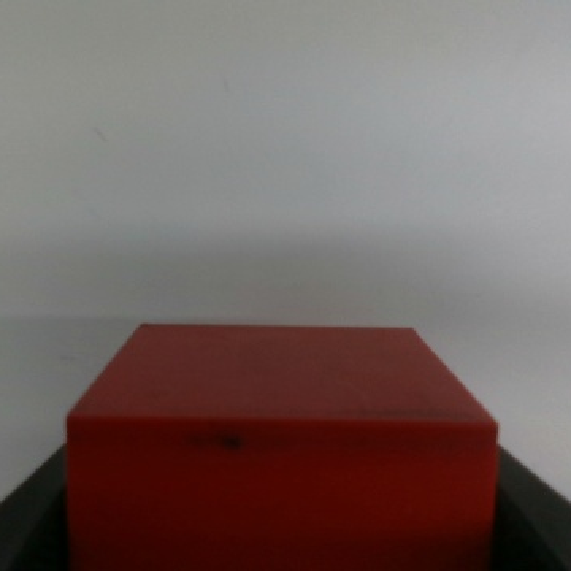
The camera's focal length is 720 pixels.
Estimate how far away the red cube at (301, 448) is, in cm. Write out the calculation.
Actual size ≈ 5.3 cm
Endpoints: (67, 448), (497, 448)
Apparent size = 497 - 67 = 430 px
Depth = focal length × actual size / apparent size = 720 × 5.3 / 430 = 8.9 cm
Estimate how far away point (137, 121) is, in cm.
17.7
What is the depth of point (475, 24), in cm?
17.1
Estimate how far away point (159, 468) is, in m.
0.09
